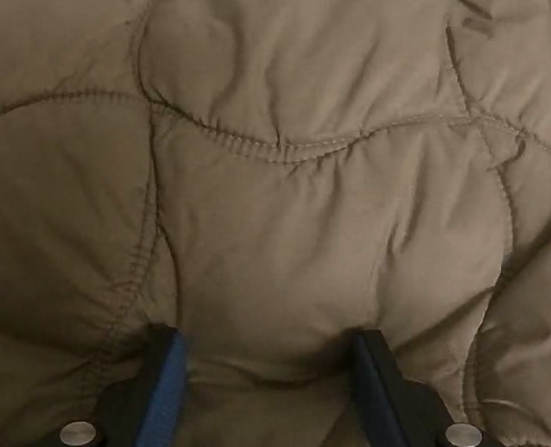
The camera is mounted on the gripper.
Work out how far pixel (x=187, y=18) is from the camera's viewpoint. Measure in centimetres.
12.5 centimetres
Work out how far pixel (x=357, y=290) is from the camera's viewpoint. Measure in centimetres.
11.0 centimetres
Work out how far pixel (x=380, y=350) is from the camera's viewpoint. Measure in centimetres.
10.1 centimetres
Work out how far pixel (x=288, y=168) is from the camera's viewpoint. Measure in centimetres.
11.4 centimetres
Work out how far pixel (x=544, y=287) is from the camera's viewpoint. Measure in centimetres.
11.2 centimetres
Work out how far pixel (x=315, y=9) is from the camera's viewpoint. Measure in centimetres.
12.6 centimetres
